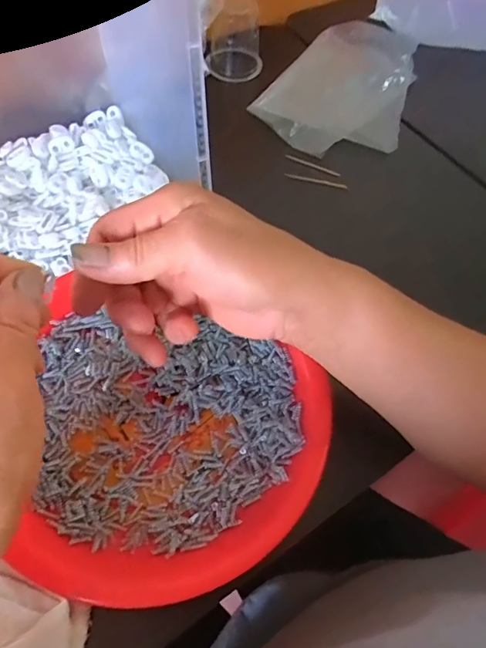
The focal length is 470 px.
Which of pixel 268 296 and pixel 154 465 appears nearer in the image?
pixel 268 296

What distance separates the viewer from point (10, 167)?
15.37 inches

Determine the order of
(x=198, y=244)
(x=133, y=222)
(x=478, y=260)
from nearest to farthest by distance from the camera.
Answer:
1. (x=198, y=244)
2. (x=133, y=222)
3. (x=478, y=260)

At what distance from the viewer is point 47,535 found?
0.264 meters

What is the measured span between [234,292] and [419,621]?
204 mm

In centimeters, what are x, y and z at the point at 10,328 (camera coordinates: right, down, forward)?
(-10.1, 0.2, 20.2)

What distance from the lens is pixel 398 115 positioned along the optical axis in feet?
1.615

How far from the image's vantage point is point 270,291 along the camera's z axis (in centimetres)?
23.1

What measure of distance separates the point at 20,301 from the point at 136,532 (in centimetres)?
15.2

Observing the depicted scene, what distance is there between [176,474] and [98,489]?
4.8 cm

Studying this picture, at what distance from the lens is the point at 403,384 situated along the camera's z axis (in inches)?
10.31

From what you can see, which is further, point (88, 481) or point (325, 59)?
point (325, 59)

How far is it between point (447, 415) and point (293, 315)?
107mm

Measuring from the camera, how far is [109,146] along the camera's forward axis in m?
0.400

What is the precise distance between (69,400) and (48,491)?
0.193ft

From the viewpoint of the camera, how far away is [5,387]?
18.8 centimetres

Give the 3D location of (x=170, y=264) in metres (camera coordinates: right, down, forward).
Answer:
(-0.035, -0.029, 0.227)

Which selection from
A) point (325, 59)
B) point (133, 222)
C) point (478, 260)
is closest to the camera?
point (133, 222)

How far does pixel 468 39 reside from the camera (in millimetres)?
567

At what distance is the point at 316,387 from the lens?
31.5 centimetres

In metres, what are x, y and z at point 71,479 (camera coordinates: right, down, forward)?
(-0.106, 0.096, 0.288)

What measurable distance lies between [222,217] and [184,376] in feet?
0.447

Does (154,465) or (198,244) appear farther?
(154,465)
